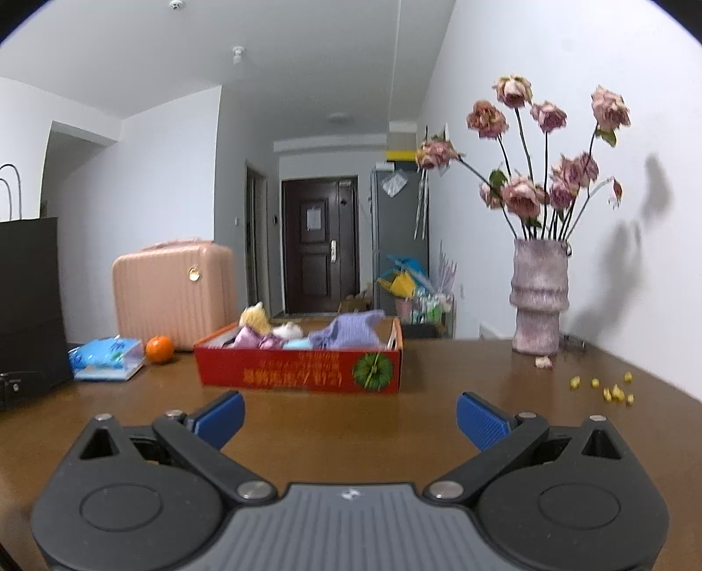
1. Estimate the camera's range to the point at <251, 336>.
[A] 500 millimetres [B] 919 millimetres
A
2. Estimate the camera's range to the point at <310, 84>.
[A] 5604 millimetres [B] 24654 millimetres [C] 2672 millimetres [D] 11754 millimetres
C
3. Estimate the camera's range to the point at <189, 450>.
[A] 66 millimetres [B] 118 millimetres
A
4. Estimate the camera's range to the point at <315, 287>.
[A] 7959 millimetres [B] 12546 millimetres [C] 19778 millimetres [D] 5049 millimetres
D
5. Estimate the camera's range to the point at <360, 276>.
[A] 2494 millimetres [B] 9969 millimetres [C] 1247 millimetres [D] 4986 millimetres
D
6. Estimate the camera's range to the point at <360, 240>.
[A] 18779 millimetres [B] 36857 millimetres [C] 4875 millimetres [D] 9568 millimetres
C
